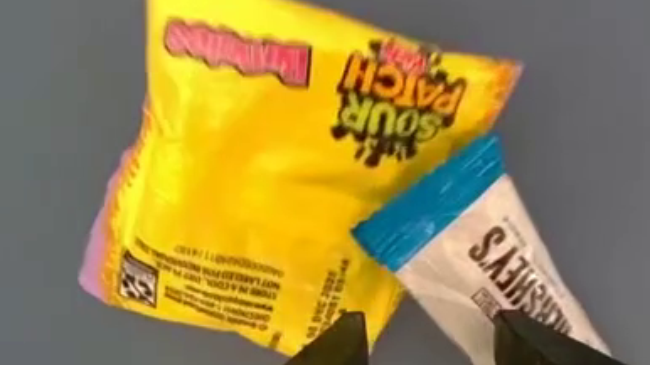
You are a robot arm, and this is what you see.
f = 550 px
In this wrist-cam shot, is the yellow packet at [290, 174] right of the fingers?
Nope.
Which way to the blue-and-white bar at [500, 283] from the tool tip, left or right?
Right.
